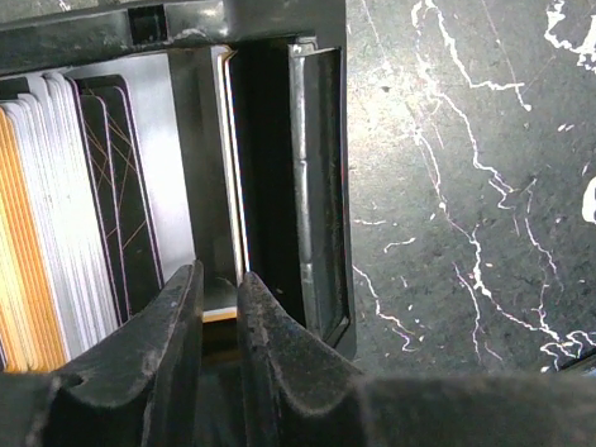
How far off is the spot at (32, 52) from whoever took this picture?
Roughly 9.7 cm
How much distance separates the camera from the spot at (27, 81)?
Roughly 13.3 cm
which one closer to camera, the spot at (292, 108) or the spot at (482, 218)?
The spot at (292, 108)
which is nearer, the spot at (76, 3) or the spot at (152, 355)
The spot at (152, 355)
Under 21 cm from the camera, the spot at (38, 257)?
Yes
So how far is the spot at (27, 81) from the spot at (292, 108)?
Roughly 7.0 cm
